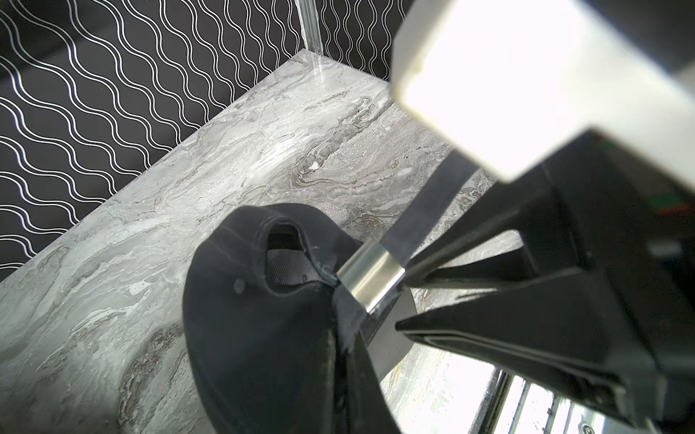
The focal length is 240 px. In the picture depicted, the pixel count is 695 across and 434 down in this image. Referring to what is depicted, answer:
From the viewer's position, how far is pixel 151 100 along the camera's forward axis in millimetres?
485

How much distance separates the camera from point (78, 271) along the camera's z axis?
16.54 inches

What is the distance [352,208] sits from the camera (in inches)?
17.15

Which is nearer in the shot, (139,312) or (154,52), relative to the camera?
(139,312)

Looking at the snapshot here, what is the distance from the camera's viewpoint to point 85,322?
377 millimetres

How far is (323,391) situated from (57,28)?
0.58 meters

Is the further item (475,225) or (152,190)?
(152,190)

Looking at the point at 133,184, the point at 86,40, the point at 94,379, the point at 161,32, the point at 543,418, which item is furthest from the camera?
the point at 133,184

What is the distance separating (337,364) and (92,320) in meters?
0.50

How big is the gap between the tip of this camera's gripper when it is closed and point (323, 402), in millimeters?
35

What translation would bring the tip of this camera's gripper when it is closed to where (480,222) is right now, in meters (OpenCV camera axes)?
(0.063, -0.043, 0.016)

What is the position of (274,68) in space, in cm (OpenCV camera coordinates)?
(-18.9, -35.9, 68.1)

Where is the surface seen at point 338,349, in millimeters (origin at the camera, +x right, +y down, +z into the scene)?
(-1, 45, 81)

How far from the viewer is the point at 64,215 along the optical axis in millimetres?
465

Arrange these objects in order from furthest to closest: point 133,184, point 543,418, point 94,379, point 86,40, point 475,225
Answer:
point 133,184 → point 86,40 → point 94,379 → point 543,418 → point 475,225

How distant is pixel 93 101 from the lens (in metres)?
0.42

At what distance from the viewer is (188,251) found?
42.0cm

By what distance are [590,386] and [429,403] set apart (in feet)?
0.84

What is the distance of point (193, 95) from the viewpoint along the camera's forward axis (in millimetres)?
548

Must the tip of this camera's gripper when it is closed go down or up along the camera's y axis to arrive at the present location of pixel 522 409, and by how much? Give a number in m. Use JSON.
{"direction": "down", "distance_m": 0.173}

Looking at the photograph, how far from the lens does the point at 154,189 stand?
1.623ft

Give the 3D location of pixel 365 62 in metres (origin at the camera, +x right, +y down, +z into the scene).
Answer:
(0.065, -0.375, 0.684)

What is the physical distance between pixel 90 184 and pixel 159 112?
18.3cm

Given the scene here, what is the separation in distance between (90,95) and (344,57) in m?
0.58

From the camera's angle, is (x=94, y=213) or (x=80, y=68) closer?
(x=80, y=68)

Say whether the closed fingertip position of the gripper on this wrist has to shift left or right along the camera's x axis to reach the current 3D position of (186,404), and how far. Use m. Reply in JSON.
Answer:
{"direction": "left", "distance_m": 0.202}

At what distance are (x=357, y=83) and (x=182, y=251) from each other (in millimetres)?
517
